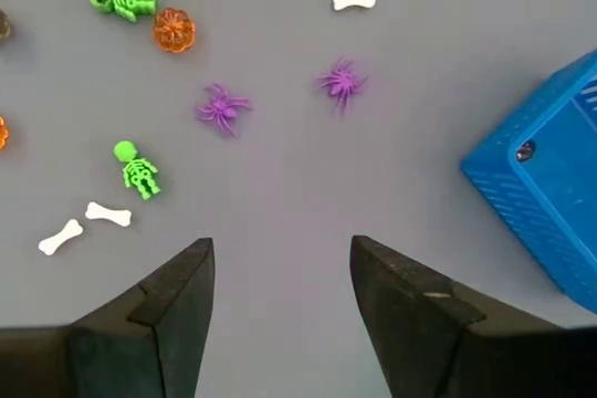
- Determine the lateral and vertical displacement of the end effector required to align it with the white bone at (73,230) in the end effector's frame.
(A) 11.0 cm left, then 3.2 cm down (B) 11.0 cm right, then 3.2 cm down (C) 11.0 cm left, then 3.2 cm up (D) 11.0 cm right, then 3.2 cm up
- A
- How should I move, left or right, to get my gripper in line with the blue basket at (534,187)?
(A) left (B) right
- B
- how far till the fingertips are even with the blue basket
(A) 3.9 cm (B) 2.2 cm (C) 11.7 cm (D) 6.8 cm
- D
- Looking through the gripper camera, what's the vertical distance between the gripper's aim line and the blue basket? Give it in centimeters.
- 0.1 cm up
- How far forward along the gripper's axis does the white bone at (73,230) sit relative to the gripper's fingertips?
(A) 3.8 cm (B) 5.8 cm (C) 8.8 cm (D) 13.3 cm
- C
